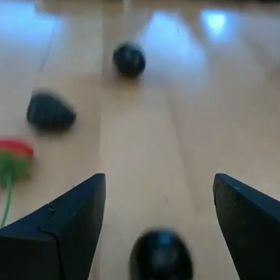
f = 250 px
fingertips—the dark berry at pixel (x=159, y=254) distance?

1.1 inches

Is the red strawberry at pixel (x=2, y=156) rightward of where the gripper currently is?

No

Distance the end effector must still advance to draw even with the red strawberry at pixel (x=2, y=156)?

0.6 inches

